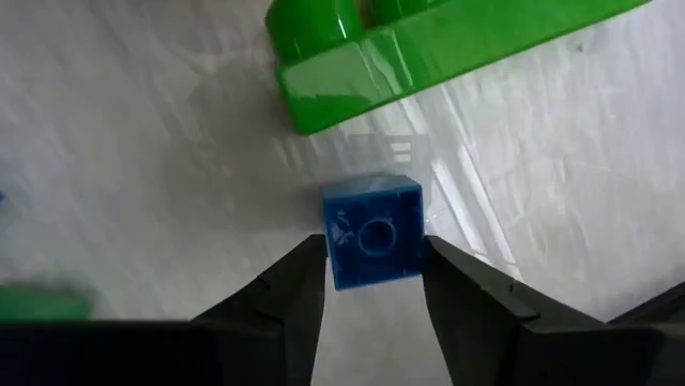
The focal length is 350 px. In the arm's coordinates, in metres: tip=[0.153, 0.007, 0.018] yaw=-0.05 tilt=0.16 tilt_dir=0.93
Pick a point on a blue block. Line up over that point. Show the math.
Blue block: pixel (375, 203)
Where the gripper would land: (376, 249)
Error right in the image ≈ 0.000 m
Error up in the image ≈ 0.015 m
Image right, in the arm's axes = (cos(yaw), sin(yaw)) = (cos(-0.05), sin(-0.05)) = (0.999, -0.050)
Image up, in the arm's axes = (-sin(yaw), cos(yaw)) = (0.050, 0.999)
Move = error right · image right + error up · image up = 0.000 · (0.999, -0.050) + 0.015 · (0.050, 0.999) = (0.001, 0.015) m
New position = tip + move = (0.153, 0.007) + (0.001, 0.015) = (0.154, 0.022) m
Length of the move = √(0.001² + 0.015²) = 0.015 m
Lined up already (within 0.02 m)? 0.015 < 0.02, so yes
